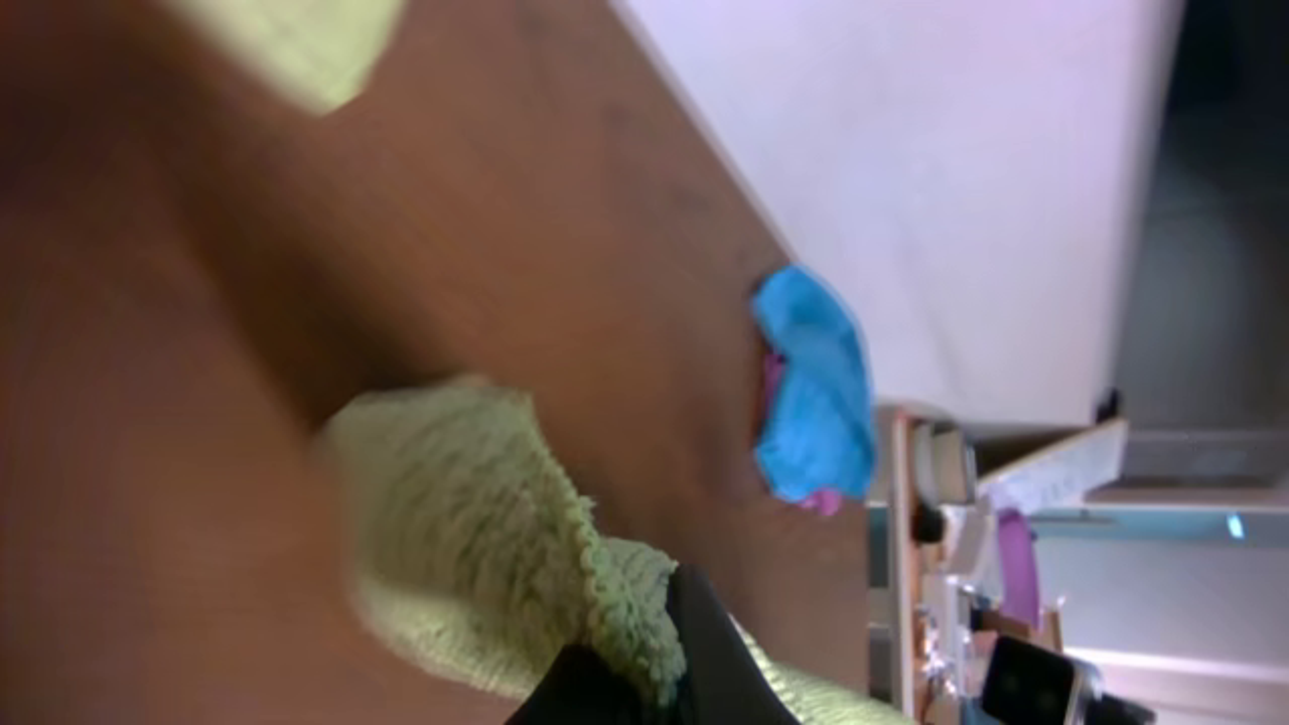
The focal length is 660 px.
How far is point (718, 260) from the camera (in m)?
0.617
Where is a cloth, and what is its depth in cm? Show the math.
Pixel: (816, 446)
Endpoints: (811, 276), (816, 491)
Apparent size = sqrt((816 - 811)^2 + (491 - 276)^2) = 215 px
True size: about 24.3 cm
Depth = focal length * true size / apparent size = 660 * 24.3 / 215 = 74.6 cm
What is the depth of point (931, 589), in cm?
131.6
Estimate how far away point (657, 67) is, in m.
0.545
